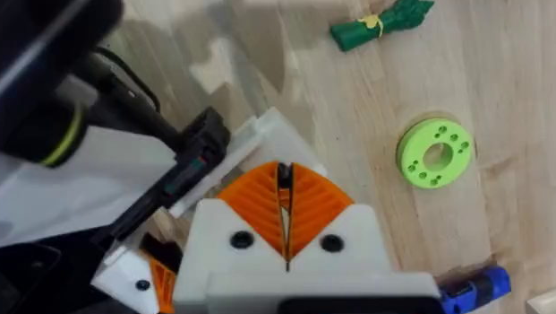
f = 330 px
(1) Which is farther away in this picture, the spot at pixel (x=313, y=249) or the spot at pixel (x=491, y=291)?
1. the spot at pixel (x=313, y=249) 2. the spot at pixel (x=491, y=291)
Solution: 2.
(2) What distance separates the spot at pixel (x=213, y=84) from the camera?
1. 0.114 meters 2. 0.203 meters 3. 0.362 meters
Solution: 3.
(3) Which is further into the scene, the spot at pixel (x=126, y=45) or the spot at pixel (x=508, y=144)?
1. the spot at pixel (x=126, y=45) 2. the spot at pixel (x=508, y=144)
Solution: 2.
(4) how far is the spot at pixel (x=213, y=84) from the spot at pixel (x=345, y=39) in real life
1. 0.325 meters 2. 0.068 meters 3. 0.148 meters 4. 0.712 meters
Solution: 3.
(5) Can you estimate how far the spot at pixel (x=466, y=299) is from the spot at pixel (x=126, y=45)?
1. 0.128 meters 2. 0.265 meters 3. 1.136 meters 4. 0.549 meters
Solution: 4.
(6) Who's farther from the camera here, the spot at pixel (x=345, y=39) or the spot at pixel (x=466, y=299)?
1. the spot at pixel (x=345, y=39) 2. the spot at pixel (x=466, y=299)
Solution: 2.
